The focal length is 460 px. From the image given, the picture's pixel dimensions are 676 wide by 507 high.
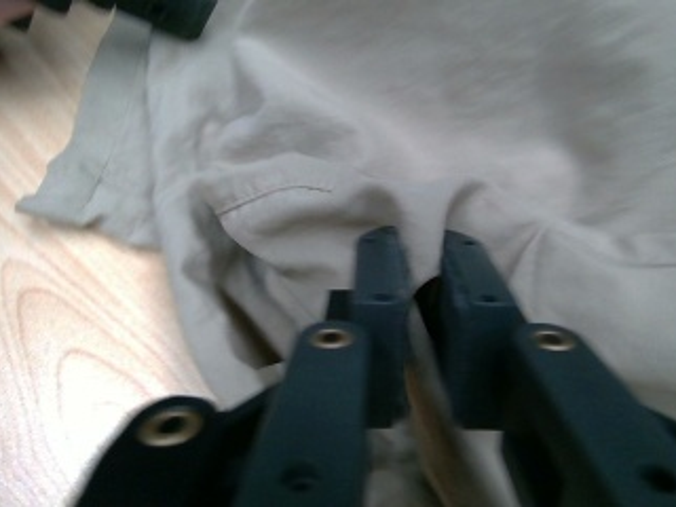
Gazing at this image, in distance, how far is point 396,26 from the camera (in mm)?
168

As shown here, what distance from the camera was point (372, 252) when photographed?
3.82 inches

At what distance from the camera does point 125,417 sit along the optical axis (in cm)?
14.8

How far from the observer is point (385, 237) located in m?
0.11

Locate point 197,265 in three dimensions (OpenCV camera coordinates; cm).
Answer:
(-4.6, 0.4, 15.6)

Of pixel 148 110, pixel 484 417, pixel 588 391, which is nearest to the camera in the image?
pixel 588 391

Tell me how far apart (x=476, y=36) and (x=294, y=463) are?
0.528 feet

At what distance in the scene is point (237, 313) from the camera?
0.501ft

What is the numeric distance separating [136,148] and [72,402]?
0.10 metres

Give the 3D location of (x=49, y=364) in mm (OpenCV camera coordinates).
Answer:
(-93, 36, 157)

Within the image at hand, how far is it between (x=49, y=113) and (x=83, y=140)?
1.03 inches

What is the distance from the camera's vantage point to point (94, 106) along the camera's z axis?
0.684 feet

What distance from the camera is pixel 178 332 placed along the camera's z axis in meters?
0.16

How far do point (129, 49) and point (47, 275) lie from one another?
0.12 meters

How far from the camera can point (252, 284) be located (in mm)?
153

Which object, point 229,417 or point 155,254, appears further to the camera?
point 155,254

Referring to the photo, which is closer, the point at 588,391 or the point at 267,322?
the point at 588,391

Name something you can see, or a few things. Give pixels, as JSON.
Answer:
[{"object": "cloth", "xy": [520, 127]}]
